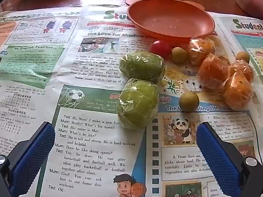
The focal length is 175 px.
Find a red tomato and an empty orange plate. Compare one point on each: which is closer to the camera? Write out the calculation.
Red tomato: pixel (160, 48), depth ≈ 22.7 cm
Empty orange plate: pixel (171, 21), depth ≈ 30.1 cm
Depths: 22.7 < 30.1
Answer: red tomato
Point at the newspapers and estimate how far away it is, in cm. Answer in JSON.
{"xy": [96, 150], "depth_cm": 15.9}
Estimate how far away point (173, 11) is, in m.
0.317
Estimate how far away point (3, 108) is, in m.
0.185
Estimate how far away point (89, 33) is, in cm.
27.7
